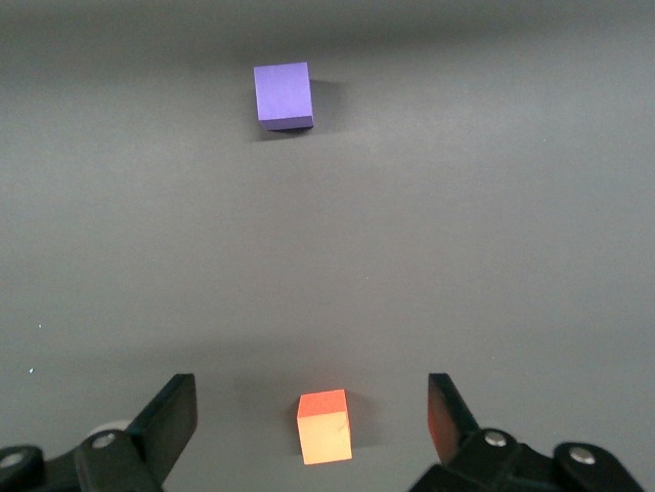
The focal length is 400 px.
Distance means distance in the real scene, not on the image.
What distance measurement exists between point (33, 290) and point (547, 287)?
690 millimetres

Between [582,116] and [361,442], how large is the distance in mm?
522

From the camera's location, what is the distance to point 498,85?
0.498 metres

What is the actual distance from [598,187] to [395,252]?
277 millimetres

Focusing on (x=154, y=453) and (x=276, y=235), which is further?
(x=276, y=235)

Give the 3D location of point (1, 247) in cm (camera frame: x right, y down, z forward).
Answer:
(-43.8, 0.0, 52.3)

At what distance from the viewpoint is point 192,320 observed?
1.746ft

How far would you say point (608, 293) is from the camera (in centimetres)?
52.5

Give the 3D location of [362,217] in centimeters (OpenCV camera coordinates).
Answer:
(4.3, -3.9, 51.7)

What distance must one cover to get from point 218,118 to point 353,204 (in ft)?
0.672

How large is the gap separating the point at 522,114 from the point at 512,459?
50.4 cm

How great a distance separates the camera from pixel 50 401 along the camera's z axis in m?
0.545

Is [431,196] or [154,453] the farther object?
[431,196]

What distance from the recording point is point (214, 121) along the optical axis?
50.5 centimetres

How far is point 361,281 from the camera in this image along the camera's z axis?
0.525m

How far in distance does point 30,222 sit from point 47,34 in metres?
0.241

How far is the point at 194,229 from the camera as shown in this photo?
519 millimetres

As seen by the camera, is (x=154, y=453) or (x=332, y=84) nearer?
(x=154, y=453)

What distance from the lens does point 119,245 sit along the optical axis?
522 millimetres

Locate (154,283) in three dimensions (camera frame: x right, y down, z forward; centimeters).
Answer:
(-23.5, 4.8, 52.7)

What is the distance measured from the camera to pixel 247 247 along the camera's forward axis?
0.521 meters
